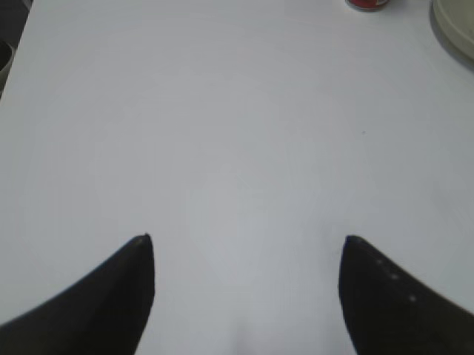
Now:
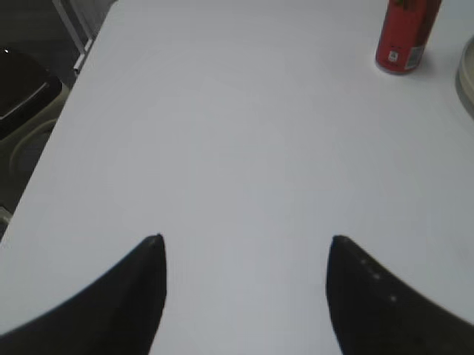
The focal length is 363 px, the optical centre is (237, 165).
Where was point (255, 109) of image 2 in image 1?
[219, 63]
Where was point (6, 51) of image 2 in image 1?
out of view
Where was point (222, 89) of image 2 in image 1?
[180, 42]
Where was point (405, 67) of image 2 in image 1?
[376, 3]
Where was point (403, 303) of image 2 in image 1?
on the gripper
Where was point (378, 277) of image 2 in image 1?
on the gripper
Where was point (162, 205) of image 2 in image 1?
[128, 179]
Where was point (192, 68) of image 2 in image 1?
[144, 18]
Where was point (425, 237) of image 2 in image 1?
[403, 187]
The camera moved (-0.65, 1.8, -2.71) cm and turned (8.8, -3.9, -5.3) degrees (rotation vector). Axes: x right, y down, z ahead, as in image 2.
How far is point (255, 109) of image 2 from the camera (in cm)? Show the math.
In image 1: (219, 63)
Lens distortion: small
Corrected for the turn = (219, 63) rotated by (-8.8, 3.9, 5.3) degrees = (251, 121)
Shift in y = 121 - 109 = 12 px
Pixels from centre = 121 - 165 = -44 px
Depth = (focal length * move down - pixels from centre * move ahead) / shift = (363 * 1.8 - (-44) * (-2.71)) / 12 = (653.4 - 119.24) / 12 = 534.16 / 12 = 44.5 cm
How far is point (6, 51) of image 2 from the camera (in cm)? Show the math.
In image 1: out of view, so can't triangulate
Depth ~ 56.8 cm
